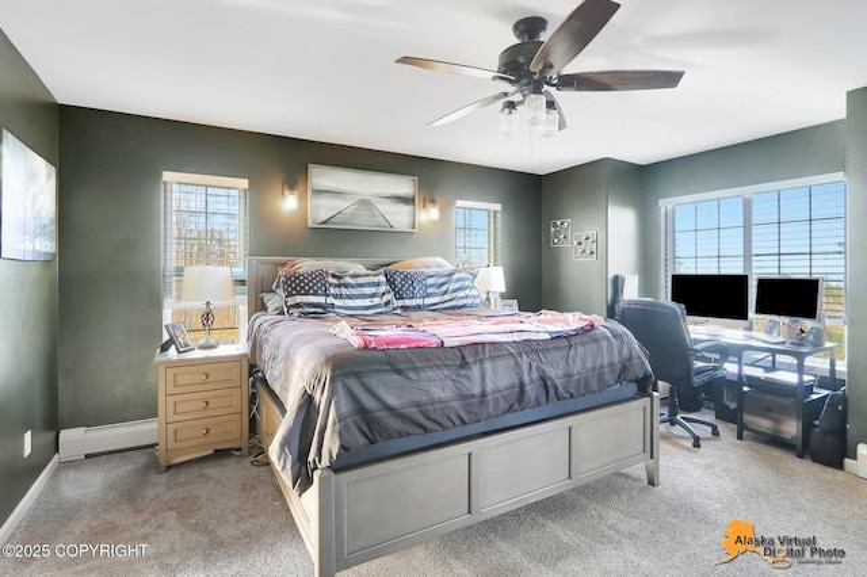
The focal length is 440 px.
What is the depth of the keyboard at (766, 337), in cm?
329.3
